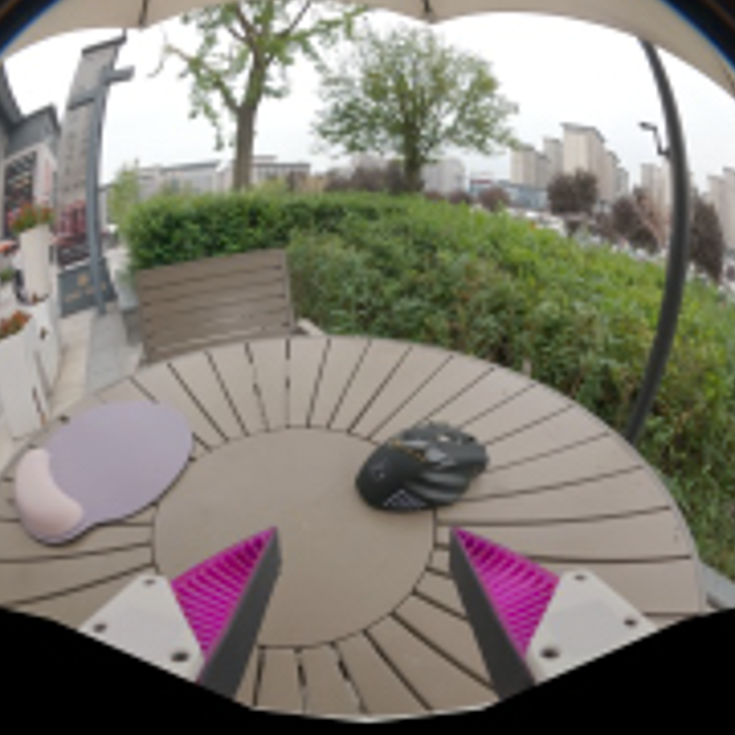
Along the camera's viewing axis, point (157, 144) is 3.80 meters out.
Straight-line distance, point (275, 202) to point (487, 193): 4.68 meters.
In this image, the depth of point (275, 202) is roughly 3.35 meters.
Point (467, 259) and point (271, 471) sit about 1.90 meters from each other.
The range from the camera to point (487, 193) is 6.19 meters.
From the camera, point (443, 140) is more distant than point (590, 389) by 4.24 meters.
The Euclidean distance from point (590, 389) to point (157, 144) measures 5.92 meters.
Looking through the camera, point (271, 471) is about 0.32 meters away.
